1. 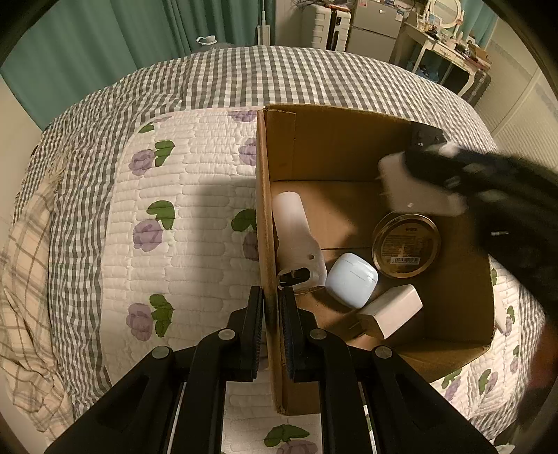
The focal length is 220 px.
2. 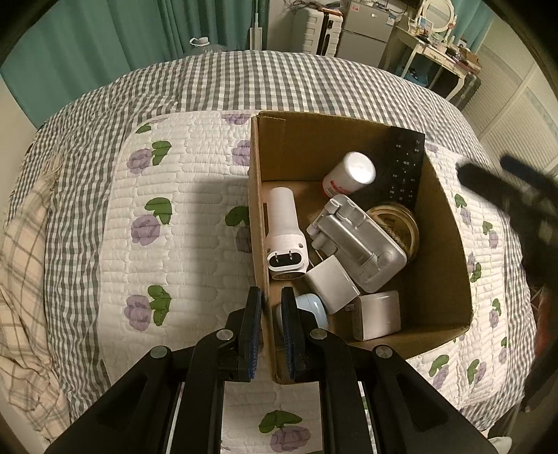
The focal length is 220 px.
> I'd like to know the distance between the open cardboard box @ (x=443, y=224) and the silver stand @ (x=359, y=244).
~9.2 cm
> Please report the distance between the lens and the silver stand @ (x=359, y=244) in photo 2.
~19.3 cm
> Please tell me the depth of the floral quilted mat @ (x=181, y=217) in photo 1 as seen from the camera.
~22.0 cm
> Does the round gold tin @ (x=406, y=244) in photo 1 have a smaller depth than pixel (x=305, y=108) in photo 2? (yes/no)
yes
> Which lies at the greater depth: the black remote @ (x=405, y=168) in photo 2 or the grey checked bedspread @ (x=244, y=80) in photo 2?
the grey checked bedspread
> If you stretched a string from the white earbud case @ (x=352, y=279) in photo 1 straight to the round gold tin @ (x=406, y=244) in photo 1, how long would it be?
~7.2 cm
